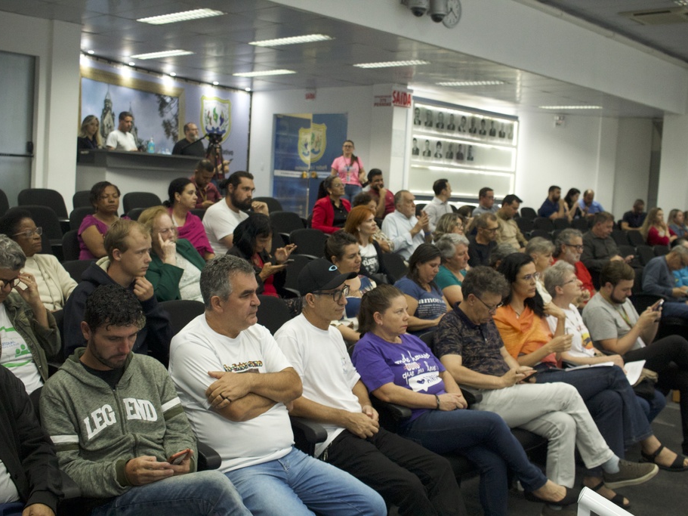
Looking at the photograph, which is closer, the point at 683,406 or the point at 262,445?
the point at 262,445

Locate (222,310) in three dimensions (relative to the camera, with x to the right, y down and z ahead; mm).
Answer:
(-434, 189, 2527)

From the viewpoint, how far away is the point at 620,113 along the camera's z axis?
14.1 meters

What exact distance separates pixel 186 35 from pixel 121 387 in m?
7.48

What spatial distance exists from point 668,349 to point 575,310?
0.62 m

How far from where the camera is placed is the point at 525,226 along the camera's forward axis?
10255 mm

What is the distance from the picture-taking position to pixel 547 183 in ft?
50.8

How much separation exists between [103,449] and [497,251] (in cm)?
345

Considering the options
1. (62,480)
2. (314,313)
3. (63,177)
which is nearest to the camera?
(62,480)

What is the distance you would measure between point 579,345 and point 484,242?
2.30m

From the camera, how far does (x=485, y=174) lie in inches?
596

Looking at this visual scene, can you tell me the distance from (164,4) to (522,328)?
5256 mm

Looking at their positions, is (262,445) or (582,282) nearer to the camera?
(262,445)

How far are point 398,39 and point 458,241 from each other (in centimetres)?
397

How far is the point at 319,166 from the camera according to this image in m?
13.6

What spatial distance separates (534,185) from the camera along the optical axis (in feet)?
51.5

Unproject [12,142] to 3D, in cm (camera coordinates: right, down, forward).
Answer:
(-381, -133, 812)

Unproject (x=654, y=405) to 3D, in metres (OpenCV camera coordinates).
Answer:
(1.82, 0.86, 4.17)

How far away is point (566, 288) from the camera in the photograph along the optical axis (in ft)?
13.6

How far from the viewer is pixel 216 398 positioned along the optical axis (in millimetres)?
2334

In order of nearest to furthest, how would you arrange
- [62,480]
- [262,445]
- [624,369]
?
[62,480]
[262,445]
[624,369]

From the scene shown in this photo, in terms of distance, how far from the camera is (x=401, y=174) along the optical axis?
12364 millimetres

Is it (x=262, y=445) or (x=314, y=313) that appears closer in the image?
(x=262, y=445)
